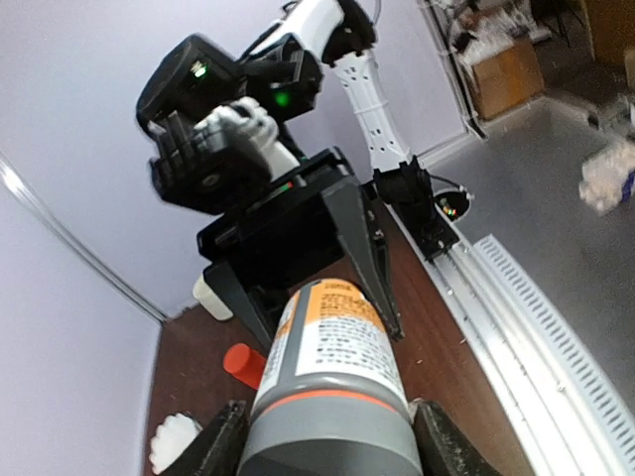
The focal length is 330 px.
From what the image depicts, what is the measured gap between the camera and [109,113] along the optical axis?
58.7 centimetres

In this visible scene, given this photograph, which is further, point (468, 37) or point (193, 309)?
point (193, 309)

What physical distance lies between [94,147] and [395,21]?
2.358 ft

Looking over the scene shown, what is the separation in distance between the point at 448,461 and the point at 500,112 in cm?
86.4

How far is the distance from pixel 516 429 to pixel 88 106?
37.40 inches

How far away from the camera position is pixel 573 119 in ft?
1.901

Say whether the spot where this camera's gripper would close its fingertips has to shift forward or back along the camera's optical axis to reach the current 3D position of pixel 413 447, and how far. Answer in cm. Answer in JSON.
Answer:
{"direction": "back", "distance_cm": 1.9}

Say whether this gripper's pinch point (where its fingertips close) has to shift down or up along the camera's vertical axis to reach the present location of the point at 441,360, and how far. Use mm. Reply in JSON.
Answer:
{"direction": "down", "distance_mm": 104}

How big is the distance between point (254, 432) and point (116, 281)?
938 mm

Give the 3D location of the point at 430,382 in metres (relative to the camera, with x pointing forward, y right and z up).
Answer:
(0.416, 0.141, -0.183)

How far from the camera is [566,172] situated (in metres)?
0.509

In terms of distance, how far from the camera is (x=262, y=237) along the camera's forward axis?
6.99 inches

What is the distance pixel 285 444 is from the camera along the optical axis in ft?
0.230

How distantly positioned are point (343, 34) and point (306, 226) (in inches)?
14.66

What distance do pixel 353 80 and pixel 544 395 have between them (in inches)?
19.84

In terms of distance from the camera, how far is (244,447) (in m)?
0.083

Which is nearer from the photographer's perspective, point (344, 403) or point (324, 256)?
point (344, 403)

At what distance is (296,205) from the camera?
170 mm

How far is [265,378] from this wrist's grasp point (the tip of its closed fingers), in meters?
0.025

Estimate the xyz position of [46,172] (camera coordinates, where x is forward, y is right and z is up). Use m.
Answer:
(0.617, -0.700, 0.189)

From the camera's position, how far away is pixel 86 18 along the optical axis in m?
0.453

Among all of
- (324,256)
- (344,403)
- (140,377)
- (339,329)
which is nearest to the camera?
(344,403)

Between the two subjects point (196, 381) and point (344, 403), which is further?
point (196, 381)

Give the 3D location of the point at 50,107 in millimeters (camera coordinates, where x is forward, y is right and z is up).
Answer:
(535, -631, 320)

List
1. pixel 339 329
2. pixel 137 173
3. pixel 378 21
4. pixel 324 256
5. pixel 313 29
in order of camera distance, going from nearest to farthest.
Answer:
pixel 339 329 < pixel 324 256 < pixel 313 29 < pixel 378 21 < pixel 137 173

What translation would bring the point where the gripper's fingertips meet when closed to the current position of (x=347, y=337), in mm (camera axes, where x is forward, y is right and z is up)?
(18, 6, 22)

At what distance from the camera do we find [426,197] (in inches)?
21.87
